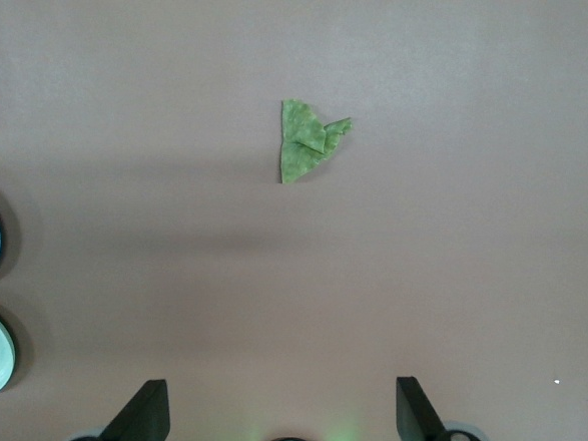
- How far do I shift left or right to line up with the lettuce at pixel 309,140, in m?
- right by 0.015 m
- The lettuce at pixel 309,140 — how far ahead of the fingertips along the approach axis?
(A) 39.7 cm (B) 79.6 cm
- A
